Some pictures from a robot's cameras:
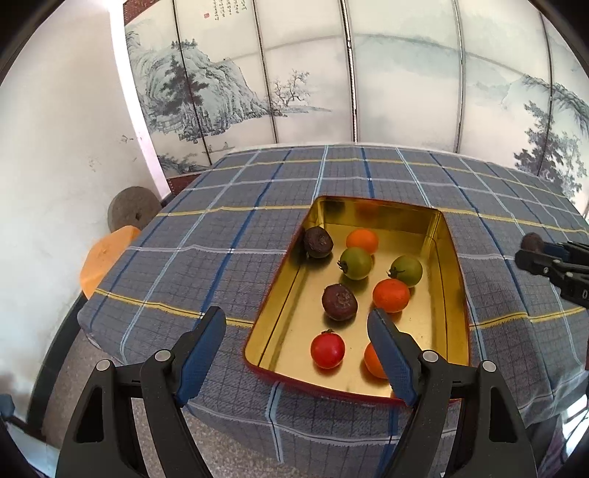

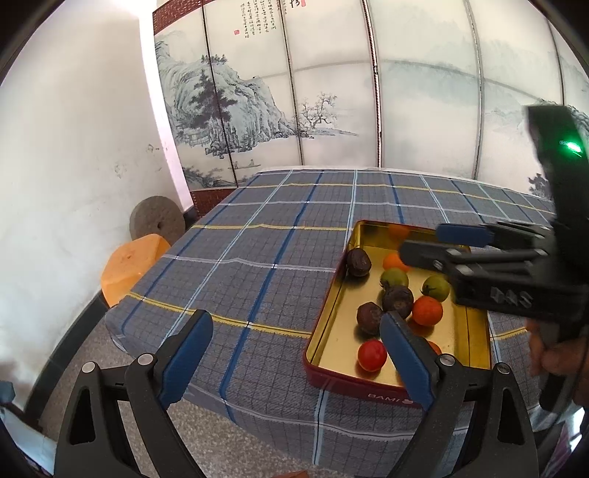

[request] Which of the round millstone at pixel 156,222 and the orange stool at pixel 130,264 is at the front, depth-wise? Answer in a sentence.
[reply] It looks like the orange stool is nearer.
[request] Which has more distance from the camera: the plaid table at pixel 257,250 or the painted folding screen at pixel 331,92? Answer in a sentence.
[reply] It's the painted folding screen.
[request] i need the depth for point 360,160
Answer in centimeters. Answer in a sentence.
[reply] Point 360,160 sits about 101.7 cm away.
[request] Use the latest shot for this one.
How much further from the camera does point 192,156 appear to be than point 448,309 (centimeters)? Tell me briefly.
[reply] About 122.0 cm.
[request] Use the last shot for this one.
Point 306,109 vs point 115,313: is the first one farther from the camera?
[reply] yes
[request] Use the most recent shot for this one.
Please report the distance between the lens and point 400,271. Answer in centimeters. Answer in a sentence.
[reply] It's about 25.8 cm away.
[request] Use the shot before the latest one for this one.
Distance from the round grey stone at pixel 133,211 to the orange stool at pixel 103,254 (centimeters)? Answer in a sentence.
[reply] That's roughly 78.8 cm.
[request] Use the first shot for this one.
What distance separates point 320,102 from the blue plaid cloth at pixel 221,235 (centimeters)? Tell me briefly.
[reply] Close to 88.3 cm.
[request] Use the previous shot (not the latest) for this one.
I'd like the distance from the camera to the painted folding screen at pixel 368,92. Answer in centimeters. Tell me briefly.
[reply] Close to 74.0 cm.
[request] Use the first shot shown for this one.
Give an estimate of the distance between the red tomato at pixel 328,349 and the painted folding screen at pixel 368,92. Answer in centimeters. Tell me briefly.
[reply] 97.1 cm
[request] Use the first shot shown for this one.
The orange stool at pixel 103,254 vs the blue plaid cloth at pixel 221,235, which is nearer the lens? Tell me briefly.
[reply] Looks like the blue plaid cloth.
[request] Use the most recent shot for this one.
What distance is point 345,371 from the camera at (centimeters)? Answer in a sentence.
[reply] The depth is 20.1 cm.
